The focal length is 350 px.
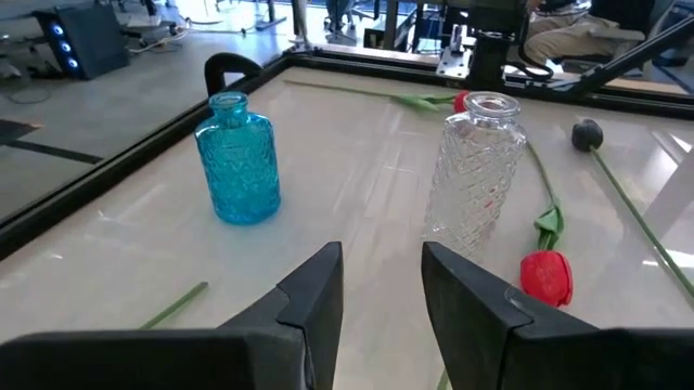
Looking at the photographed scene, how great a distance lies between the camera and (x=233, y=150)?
0.281m

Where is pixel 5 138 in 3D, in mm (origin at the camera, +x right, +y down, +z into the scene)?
(-1985, -348, 2005)

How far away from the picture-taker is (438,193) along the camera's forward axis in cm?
24.9

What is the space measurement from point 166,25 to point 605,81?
4087 mm

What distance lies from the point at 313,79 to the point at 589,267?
1.631ft

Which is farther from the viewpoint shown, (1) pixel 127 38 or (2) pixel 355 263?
(1) pixel 127 38

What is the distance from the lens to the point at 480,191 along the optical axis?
233 millimetres

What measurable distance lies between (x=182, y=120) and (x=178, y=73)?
2884mm

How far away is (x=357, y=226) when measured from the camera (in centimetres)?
32.5

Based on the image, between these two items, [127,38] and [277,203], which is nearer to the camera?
[277,203]

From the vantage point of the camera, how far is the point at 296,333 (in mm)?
56

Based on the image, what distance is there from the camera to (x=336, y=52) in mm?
698

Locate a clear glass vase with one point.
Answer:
[477,179]

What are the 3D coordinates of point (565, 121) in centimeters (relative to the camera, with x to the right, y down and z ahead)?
(31.9, -11.4, 51.7)

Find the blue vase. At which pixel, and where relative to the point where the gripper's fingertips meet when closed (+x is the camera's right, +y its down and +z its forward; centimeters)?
[239,158], offset (-10.1, -5.1, 17.6)

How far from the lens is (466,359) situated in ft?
0.246

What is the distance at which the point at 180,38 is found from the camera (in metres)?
3.662

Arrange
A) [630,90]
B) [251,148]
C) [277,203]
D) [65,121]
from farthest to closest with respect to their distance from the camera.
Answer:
[65,121], [630,90], [277,203], [251,148]

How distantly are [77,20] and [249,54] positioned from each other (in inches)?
50.94
